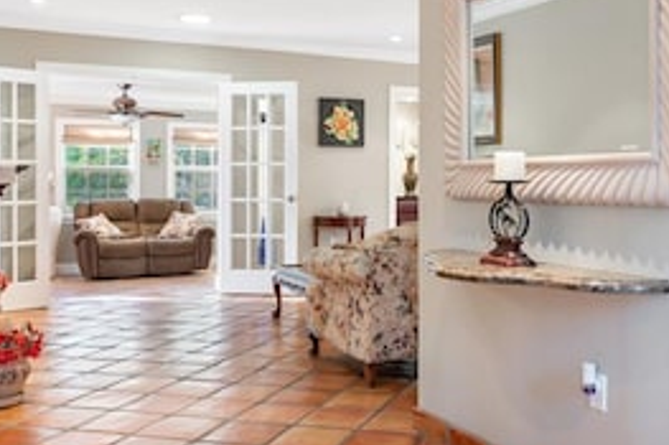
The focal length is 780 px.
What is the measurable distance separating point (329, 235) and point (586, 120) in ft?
19.6

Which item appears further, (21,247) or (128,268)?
(128,268)

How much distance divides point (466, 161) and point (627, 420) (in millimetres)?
1155

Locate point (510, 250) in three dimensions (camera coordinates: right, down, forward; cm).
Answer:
(61, 10, 263)

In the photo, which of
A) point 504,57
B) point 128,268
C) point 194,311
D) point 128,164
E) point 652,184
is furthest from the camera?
point 128,164

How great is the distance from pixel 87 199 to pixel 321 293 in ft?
24.9

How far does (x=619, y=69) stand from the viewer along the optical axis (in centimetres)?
231

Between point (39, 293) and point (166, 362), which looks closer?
point (166, 362)

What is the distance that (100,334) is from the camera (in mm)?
6016

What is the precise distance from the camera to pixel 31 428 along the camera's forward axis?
375 cm

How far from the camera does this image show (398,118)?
361 inches

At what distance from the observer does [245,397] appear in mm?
4133

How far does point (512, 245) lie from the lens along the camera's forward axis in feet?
8.63

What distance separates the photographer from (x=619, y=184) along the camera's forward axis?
2.24m

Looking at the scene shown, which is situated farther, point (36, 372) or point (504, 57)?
point (36, 372)

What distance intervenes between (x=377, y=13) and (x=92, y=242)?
4.58 meters

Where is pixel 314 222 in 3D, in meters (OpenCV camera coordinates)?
(-0.17, -0.01, 8.20)

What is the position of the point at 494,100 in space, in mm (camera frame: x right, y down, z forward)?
(613, -463, 2898)

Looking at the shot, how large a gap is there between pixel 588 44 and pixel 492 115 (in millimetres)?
540

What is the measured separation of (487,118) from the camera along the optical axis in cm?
293

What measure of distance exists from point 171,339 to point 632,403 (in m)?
4.01

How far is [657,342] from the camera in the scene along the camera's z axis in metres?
2.18

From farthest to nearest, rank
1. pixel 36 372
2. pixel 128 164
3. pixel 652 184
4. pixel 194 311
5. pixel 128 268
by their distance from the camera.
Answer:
1. pixel 128 164
2. pixel 128 268
3. pixel 194 311
4. pixel 36 372
5. pixel 652 184
